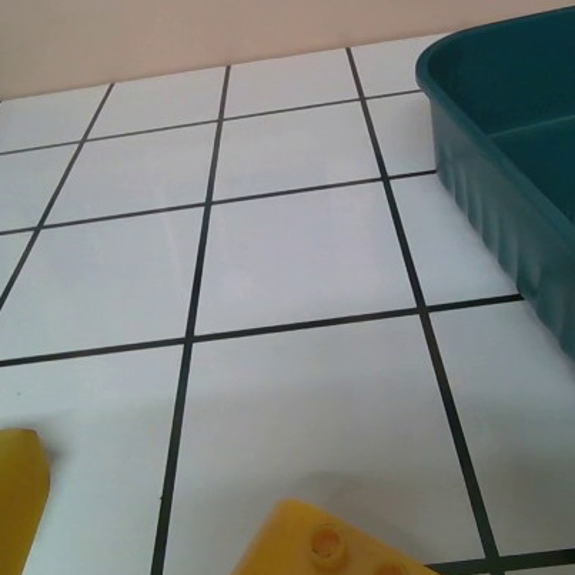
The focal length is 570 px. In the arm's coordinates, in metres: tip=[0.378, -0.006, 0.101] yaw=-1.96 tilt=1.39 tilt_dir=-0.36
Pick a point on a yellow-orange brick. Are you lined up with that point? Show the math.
Yellow-orange brick: at (334, 548)
Where the gripper would land if lowered straight down: below the image
Error right in the image ≈ -0.002 m
Error up in the image ≈ 0.009 m
Image right, in the arm's axes = (cos(yaw), sin(yaw)) = (cos(-1.96), sin(-1.96)) = (-0.379, -0.925)
Image up, in the arm's axes = (-sin(yaw), cos(yaw)) = (0.925, -0.379)
Move = error right × image right + error up × image up = -0.002 × (-0.379, -0.925) + 0.009 × (0.925, -0.379) = (0.009, -0.002) m
Target = tip + move = (0.378, -0.006) + (0.009, -0.002) = (0.387, -0.008) m
Distance to move = √(0.009² + (-0.002)²) = 0.009 m
Lined up (within 0.02 m)? 0.009 < 0.02, so yes
